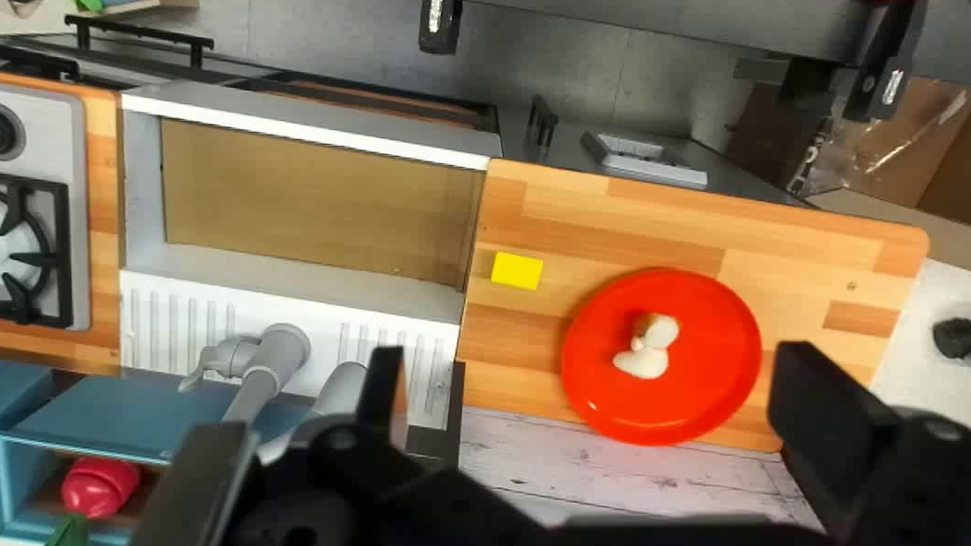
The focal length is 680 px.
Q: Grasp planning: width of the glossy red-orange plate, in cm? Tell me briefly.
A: Close to 18.5cm.
